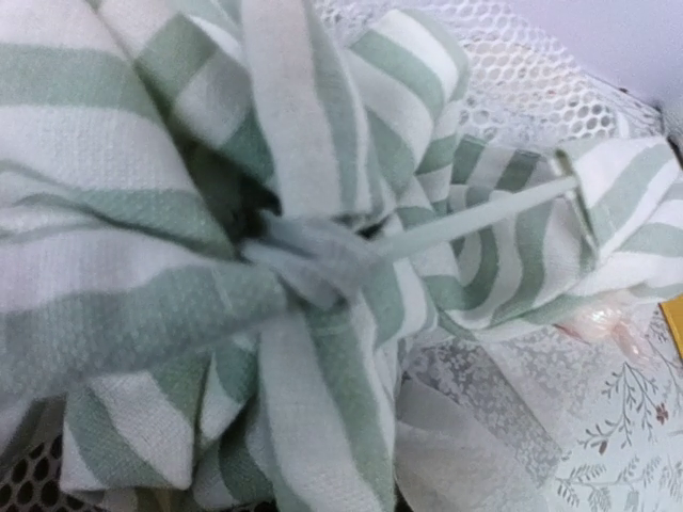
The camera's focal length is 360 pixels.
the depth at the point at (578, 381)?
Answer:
~20.4 centimetres
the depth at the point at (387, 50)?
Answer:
~11.8 centimetres
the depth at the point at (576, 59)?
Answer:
~41.6 centimetres
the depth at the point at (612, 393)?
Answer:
~20.1 centimetres
